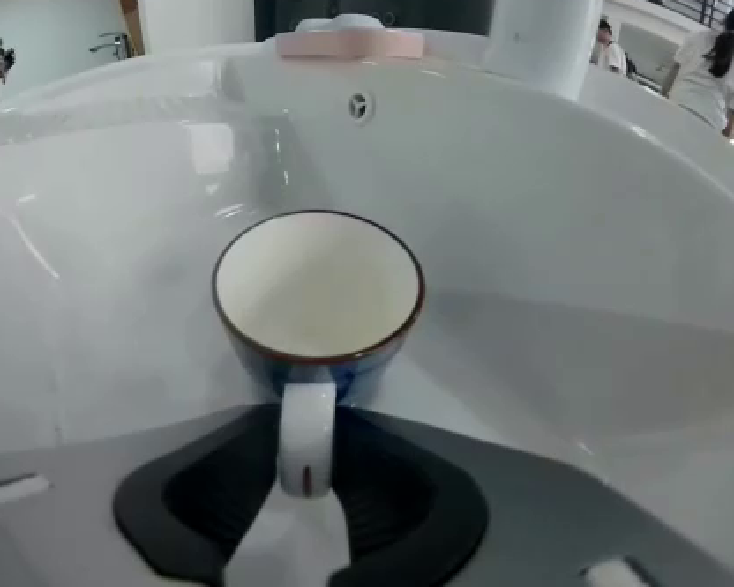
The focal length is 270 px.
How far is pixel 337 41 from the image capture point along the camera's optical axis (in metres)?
0.150

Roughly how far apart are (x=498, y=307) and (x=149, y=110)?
402 millimetres

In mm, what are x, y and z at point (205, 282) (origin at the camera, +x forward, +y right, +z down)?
(165, -113, -7)

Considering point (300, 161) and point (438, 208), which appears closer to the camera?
point (438, 208)

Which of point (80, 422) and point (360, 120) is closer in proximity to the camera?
point (80, 422)

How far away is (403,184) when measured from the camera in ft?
0.551

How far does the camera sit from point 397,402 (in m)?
0.147

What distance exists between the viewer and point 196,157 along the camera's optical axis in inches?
7.08

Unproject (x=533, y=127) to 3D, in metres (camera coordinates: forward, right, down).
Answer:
(0.108, 0.082, -0.075)

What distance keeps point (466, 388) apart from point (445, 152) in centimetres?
13.7

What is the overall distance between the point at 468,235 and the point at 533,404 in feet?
0.345

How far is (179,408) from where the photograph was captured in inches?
4.47

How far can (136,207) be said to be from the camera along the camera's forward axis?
157mm

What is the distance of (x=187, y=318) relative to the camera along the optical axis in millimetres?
146

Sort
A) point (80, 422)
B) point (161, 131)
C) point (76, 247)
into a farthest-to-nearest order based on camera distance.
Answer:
1. point (161, 131)
2. point (76, 247)
3. point (80, 422)

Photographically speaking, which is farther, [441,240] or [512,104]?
[441,240]

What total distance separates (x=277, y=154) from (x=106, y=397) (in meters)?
0.240

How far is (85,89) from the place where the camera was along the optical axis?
161mm

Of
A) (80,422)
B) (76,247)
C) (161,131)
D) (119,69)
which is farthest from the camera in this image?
(119,69)

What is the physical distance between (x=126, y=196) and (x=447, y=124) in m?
0.236

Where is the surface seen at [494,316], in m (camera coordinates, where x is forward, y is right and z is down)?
(0.154, 0.074, 0.013)

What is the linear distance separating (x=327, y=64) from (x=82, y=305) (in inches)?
10.35

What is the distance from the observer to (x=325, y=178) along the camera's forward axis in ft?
0.695
